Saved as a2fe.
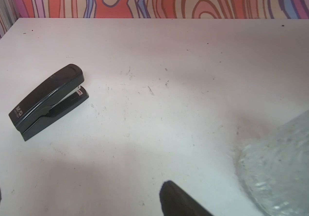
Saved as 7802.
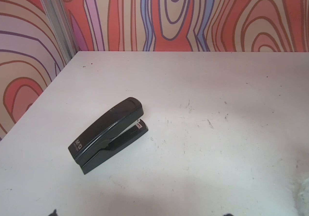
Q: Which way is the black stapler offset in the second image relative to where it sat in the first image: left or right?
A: Right.
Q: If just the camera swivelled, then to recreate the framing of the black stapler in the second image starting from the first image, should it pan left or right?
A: Left.
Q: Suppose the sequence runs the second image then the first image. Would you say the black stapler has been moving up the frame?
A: Yes.
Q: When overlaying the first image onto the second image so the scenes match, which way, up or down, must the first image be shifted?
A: Down.
